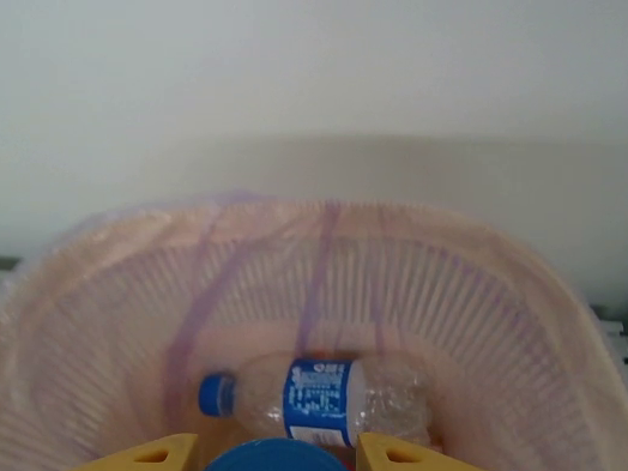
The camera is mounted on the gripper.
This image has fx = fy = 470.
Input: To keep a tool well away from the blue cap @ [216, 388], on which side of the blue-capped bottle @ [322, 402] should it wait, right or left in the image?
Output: Right
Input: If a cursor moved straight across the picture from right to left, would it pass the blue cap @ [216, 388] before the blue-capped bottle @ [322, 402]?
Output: No
